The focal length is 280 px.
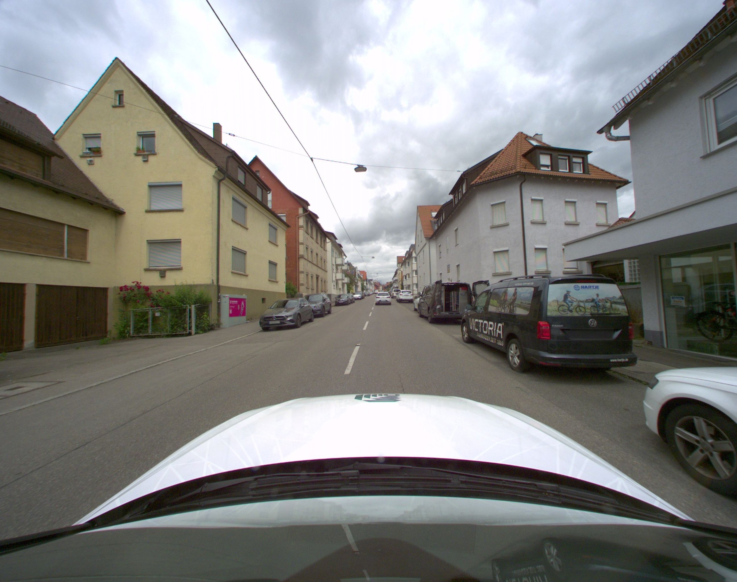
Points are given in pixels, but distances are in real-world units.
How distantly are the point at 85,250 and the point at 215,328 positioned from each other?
6.43 meters

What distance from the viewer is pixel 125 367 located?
6725mm

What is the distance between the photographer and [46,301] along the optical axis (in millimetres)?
10867

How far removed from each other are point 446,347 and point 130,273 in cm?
1552

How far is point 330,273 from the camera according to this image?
47470 millimetres

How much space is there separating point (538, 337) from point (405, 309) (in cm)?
1813

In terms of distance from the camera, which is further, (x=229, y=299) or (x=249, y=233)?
(x=249, y=233)

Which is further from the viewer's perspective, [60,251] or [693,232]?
[60,251]

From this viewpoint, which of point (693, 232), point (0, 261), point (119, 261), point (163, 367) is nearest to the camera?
point (693, 232)

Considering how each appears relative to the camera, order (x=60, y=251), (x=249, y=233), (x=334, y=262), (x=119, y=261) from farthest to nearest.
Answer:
1. (x=334, y=262)
2. (x=249, y=233)
3. (x=119, y=261)
4. (x=60, y=251)

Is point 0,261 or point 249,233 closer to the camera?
point 0,261

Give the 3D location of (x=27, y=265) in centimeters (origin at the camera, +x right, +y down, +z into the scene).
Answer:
(-1294, -88, 1031)

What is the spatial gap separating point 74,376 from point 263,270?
45.7 feet

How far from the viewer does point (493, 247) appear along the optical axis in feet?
56.6

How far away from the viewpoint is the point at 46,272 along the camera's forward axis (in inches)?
430

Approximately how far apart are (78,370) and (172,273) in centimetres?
795

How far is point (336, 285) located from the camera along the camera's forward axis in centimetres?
5387

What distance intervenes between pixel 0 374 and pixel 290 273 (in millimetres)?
23576

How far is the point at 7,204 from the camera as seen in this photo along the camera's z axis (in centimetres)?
982

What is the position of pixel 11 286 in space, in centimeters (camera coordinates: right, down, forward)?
(-1298, -9, 990)

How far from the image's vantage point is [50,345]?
11.0m

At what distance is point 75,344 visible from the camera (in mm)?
11831

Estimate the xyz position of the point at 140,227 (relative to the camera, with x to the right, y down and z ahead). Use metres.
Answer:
(-11.65, -3.06, 13.74)
